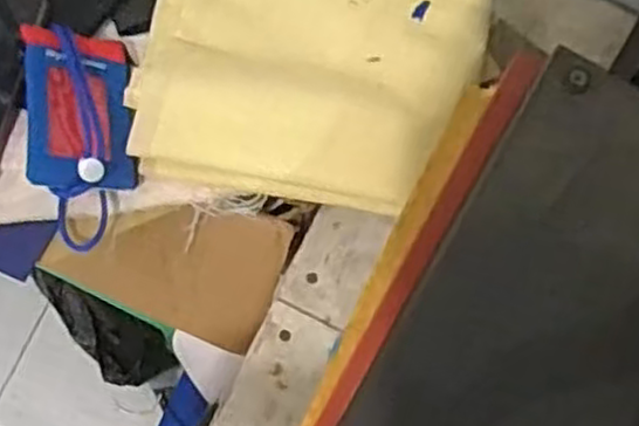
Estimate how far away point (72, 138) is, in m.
0.57
